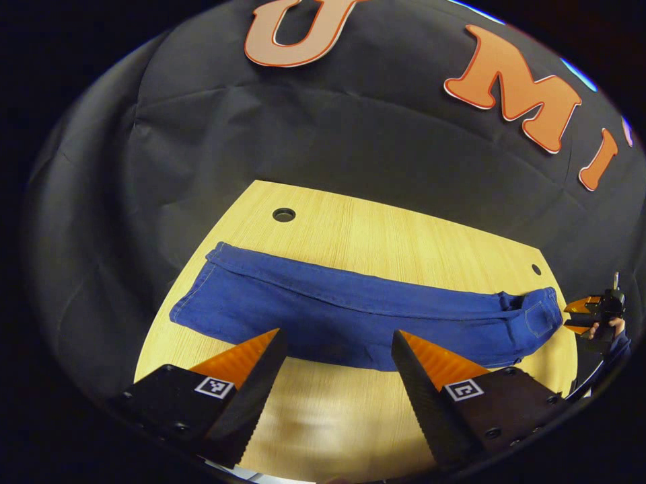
- Distance from camera: which is greater, the point at (235, 392) or the table @ (381, 234)? Use a full sentence.
- Of the two, the point at (235, 392) and the table @ (381, 234), the farther is the table @ (381, 234).
- Of the point at (235, 267) and the point at (262, 316), which lies nearer to the camera? Use a full sentence.
- Checking the point at (235, 267) against the point at (262, 316), the one with less depth is the point at (262, 316).
- Quick one: the point at (474, 277) or the point at (346, 208), which is farther out from the camera? Use a full sentence.
- Of the point at (346, 208) and the point at (474, 277), the one sitting further away is the point at (346, 208).
- Please give distance of the table @ (381, 234) from the point at (346, 208). Use a full sentence.
- Between the table @ (381, 234) and the point at (346, 208), the distance is 0.134 meters.
